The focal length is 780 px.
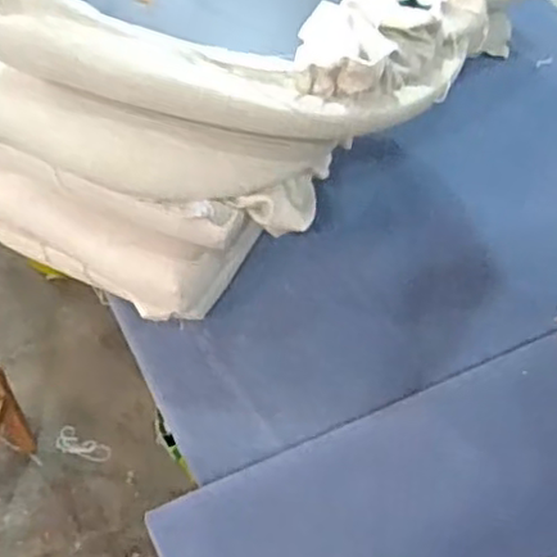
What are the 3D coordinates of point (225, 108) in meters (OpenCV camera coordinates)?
(-0.050, -0.164, 0.781)

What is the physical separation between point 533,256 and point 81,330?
122.7 centimetres

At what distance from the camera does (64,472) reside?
66.70 inches

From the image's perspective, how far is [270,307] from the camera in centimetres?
105.4

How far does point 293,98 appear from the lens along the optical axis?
0.769 m

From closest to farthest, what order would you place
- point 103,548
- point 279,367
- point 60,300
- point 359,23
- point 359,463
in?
1. point 359,23
2. point 359,463
3. point 279,367
4. point 103,548
5. point 60,300

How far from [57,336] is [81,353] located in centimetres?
7.7

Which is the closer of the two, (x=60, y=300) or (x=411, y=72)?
(x=411, y=72)

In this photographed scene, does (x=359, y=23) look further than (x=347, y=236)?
No

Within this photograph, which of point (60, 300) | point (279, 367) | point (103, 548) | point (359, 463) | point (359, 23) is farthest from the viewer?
point (60, 300)

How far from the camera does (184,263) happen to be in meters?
0.887

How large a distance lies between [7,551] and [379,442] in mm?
1014

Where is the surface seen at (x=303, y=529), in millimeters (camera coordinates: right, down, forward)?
(27, 267, 810)

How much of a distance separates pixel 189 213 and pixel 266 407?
26.0cm

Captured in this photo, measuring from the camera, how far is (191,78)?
30.61 inches

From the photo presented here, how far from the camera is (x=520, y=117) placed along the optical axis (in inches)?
53.80

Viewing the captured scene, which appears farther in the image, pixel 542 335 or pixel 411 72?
pixel 542 335

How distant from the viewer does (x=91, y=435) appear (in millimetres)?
1780

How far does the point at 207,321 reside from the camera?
40.09 inches

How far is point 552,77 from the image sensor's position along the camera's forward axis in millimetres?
1363

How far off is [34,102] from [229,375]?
14.78 inches

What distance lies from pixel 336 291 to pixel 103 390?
96.4cm

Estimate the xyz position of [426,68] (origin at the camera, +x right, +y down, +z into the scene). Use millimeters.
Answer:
(158, -221, 831)
